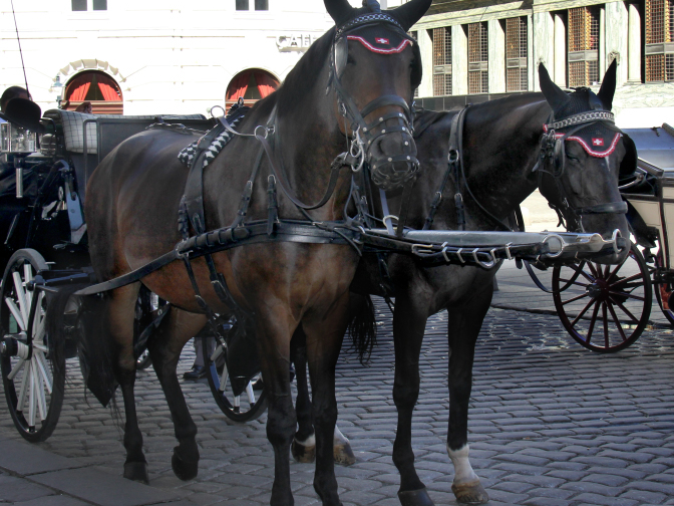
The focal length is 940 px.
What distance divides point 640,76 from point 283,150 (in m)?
31.0

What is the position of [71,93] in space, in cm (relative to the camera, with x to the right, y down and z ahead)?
(-708, -425, 2509)

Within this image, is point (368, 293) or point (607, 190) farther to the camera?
point (368, 293)

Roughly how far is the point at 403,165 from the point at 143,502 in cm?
195

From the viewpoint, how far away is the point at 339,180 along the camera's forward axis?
12.9ft

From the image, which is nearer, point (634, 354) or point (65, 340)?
point (65, 340)

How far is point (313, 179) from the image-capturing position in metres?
3.96

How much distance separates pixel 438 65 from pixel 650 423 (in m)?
37.4

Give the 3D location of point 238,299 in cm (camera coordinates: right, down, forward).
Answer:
(-45, 21, 426)

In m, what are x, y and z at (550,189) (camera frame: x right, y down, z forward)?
(1.04, -0.31, 4.53)

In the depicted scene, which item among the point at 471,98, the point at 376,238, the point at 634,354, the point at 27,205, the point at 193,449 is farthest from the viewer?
the point at 471,98

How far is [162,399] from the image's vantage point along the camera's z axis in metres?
6.73

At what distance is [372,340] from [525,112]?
158cm

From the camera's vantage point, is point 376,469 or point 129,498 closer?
point 129,498

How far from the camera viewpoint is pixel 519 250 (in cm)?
388

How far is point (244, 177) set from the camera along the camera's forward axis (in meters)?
4.20

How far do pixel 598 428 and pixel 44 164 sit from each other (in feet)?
13.1

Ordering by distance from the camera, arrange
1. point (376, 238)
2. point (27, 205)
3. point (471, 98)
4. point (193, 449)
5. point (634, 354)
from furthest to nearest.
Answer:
point (471, 98) > point (634, 354) > point (27, 205) > point (193, 449) > point (376, 238)

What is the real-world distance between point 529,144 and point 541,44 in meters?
33.0

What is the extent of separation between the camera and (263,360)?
402 cm

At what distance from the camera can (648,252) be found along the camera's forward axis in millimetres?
8038

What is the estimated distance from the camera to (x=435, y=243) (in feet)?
13.0

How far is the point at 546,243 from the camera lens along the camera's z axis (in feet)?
12.3
